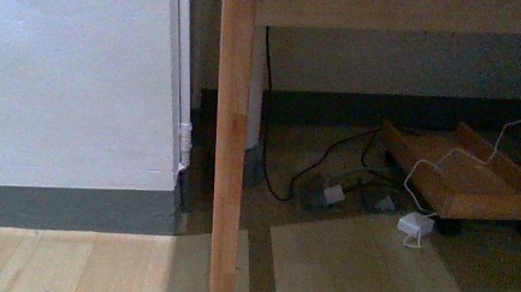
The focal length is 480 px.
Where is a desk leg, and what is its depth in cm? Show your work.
Location: (236, 49)
Opposite edges: (216, 124), (246, 125)
Size in the image = sqrt((246 - 216)^2 + (125 - 124)^2) = 30 px
Physical size: about 3.9 cm
Distance = focal length * physical size / size in the image = 480 * 3.9 / 30 = 62.4 cm
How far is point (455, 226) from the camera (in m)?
1.080
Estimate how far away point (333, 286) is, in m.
0.916
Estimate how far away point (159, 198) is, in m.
1.027
